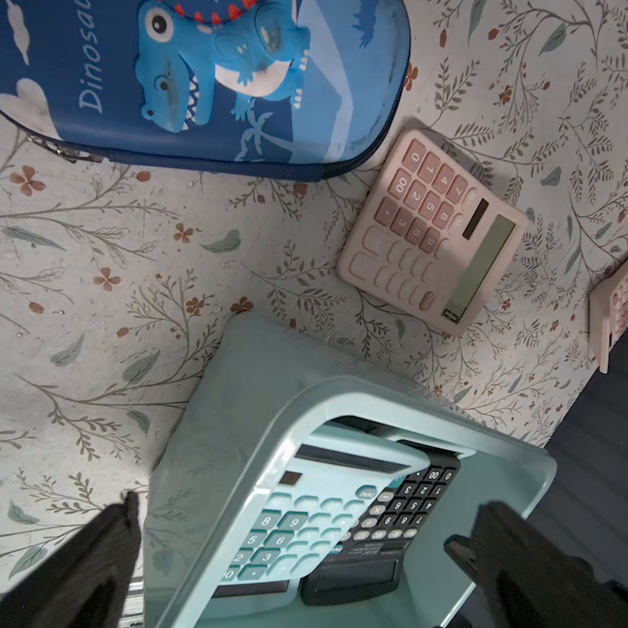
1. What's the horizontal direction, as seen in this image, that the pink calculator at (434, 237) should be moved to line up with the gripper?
left
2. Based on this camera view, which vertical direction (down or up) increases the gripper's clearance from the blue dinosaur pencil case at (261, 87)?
down
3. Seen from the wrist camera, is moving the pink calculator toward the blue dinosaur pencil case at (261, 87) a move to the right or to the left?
left
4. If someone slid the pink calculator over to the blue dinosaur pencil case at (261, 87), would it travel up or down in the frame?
up
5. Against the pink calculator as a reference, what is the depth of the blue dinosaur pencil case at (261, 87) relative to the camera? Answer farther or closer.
closer
